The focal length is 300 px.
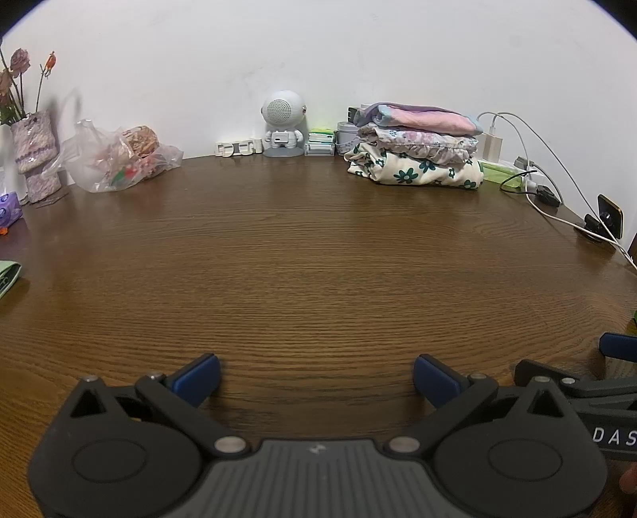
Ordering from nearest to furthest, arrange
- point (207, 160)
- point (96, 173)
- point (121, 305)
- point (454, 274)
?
point (121, 305) < point (454, 274) < point (96, 173) < point (207, 160)

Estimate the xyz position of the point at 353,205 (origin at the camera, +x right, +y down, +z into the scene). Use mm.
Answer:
(39, -96, 336)

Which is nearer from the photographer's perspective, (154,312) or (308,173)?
(154,312)

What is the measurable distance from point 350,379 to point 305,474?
0.354ft

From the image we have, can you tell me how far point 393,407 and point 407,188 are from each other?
1.098ft

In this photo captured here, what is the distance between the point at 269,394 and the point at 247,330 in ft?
0.16

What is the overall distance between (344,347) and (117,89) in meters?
0.74

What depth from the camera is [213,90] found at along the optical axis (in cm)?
48.5

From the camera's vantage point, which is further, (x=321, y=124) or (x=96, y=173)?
(x=321, y=124)

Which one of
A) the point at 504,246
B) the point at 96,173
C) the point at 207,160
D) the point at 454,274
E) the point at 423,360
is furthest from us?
the point at 207,160

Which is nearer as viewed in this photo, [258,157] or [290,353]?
[290,353]

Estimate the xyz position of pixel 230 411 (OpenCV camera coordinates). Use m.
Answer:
(-0.045, 0.063, 0.136)

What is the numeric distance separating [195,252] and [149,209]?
159 millimetres

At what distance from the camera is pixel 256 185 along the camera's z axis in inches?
15.27

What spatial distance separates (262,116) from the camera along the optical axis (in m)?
0.53

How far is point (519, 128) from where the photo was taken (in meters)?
0.51

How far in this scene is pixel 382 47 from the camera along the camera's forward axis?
17.19 inches

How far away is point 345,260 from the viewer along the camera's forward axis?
0.24m

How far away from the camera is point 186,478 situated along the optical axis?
0.150 ft

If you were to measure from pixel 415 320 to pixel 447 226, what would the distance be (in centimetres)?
16.3

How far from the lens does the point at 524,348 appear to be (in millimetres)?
167

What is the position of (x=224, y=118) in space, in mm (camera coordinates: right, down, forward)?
(-201, -354, 526)

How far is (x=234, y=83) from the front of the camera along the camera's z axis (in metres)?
0.48
